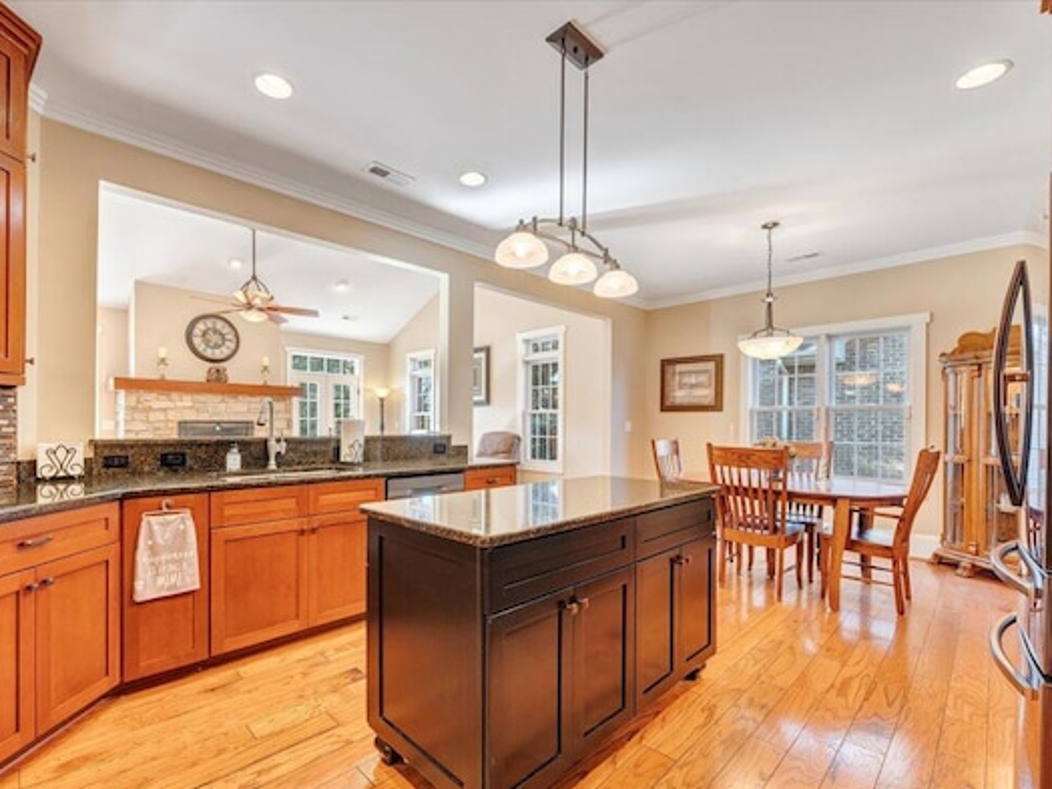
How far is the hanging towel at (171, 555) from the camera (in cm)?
227.0
